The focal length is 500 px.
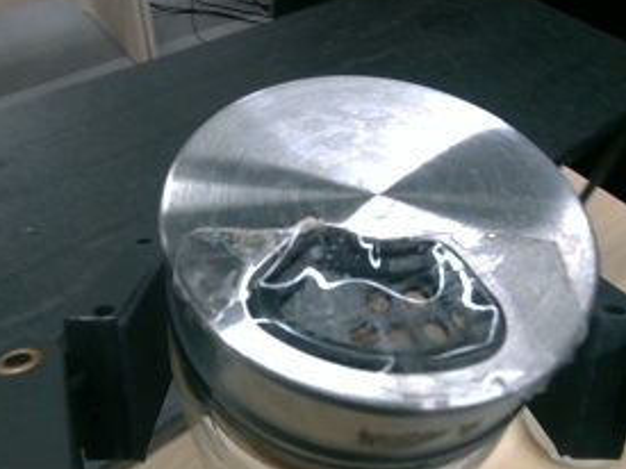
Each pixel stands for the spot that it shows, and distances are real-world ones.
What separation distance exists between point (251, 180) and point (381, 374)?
3.7 cm

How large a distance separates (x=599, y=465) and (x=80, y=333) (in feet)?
1.444

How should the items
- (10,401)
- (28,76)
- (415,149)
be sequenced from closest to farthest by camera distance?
(10,401) → (415,149) → (28,76)

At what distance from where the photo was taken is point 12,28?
5.897 feet

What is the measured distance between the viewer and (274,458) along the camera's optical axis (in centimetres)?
7.2

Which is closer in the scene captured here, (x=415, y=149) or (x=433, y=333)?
(x=433, y=333)

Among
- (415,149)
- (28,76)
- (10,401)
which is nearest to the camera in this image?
(10,401)

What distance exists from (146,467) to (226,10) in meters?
1.755

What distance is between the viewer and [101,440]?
73mm

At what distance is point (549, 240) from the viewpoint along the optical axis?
7.7 cm

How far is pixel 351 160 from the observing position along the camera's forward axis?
0.276ft

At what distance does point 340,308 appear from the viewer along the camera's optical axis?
2.63 inches

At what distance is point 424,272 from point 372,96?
4.0cm

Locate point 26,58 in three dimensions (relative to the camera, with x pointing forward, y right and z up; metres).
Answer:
(1.687, -1.020, 0.627)

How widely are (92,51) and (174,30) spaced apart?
31.0 centimetres

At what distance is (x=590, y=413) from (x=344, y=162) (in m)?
0.054

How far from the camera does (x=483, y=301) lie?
6.9 centimetres

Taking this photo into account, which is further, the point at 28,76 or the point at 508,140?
the point at 28,76

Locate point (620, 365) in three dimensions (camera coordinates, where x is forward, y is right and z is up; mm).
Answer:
(74, 45, -19)

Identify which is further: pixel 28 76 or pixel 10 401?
pixel 28 76

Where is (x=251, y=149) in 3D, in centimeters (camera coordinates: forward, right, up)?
(8.4, -1.1, 1.5)

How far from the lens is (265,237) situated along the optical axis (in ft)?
0.240

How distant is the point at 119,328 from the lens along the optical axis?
6.9cm
